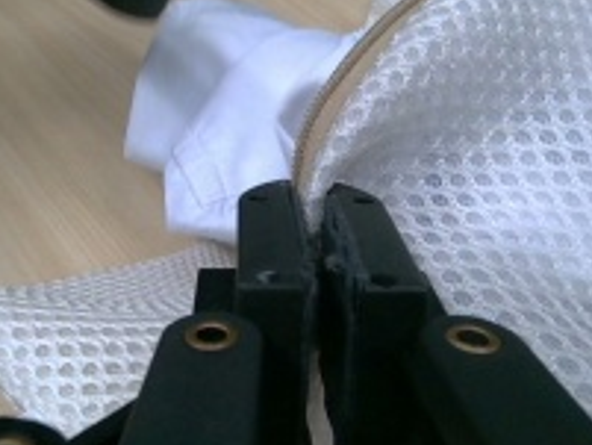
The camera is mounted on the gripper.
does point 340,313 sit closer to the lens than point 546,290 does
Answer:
yes
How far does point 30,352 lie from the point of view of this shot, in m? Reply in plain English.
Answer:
0.103 m or so.
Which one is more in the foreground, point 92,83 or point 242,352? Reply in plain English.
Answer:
Point 242,352 is nearer.
